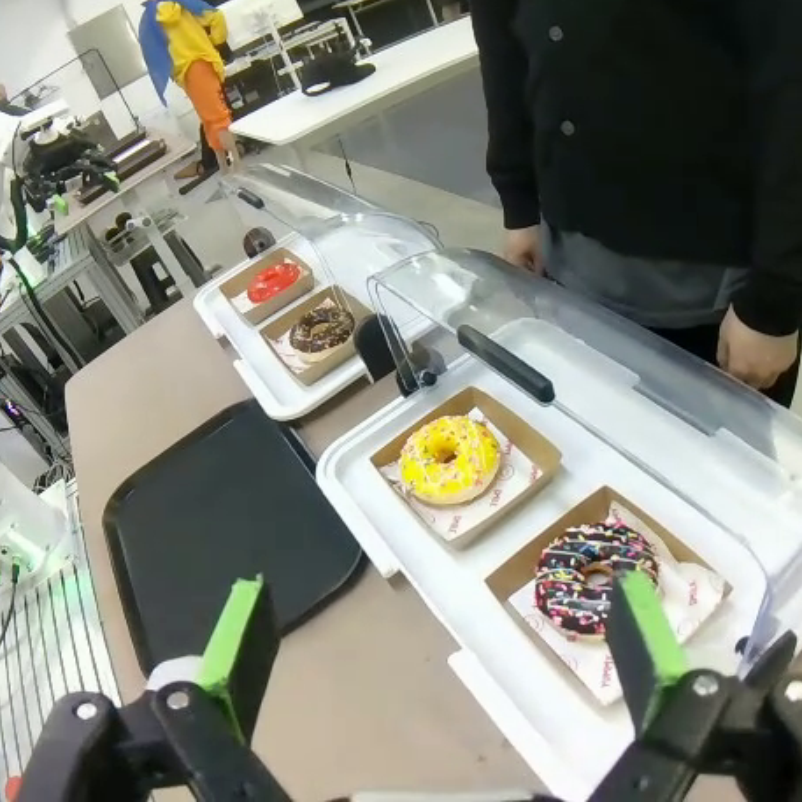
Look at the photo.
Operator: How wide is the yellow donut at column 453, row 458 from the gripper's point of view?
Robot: 91 mm
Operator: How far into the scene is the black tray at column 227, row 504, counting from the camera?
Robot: 678 mm
